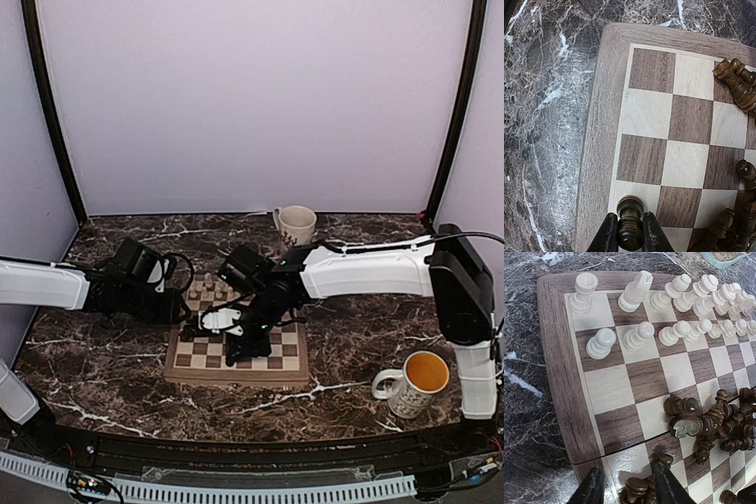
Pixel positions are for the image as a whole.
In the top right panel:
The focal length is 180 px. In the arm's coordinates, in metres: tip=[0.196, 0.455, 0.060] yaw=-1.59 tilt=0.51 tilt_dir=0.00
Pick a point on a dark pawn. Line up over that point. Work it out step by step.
Dark pawn: at (630, 213)
Spot straight below the gripper: (631, 196)
Error right in the image ≈ 0.000 m
Error up in the image ≈ 0.003 m
Image right, in the arm's axes = (cos(yaw), sin(yaw)) = (cos(-1.59), sin(-1.59)) = (-0.019, -1.000)
Image up, in the arm's axes = (-sin(yaw), cos(yaw)) = (1.000, -0.019)
Move = error right × image right + error up × image up = 0.000 × (-0.019, -1.000) + 0.003 × (1.000, -0.019) = (0.003, 0.000) m
Target = tip + move = (0.196, 0.455) + (0.003, 0.000) = (0.199, 0.455) m
Distance to move = √(0.003² + 0.000²) = 0.003 m
Already lined up (within 0.02 m)? 0.003 < 0.02, so yes
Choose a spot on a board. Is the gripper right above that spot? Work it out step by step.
Board: at (596, 132)
Spot straight below the gripper: (631, 196)
Error right in the image ≈ -0.022 m
Error up in the image ≈ 0.051 m
Image right, in the arm's axes = (cos(yaw), sin(yaw)) = (cos(-1.59), sin(-1.59)) = (-0.019, -1.000)
Image up, in the arm's axes = (-sin(yaw), cos(yaw)) = (1.000, -0.019)
Move = error right × image right + error up × image up = -0.022 × (-0.019, -1.000) + 0.051 × (1.000, -0.019) = (0.051, 0.021) m
Target = tip + move = (0.196, 0.455) + (0.051, 0.021) = (0.247, 0.476) m
Distance to move = √(0.051² + 0.021²) = 0.055 m
Lined up (within 0.02 m)? 0.055 ≥ 0.02, so no
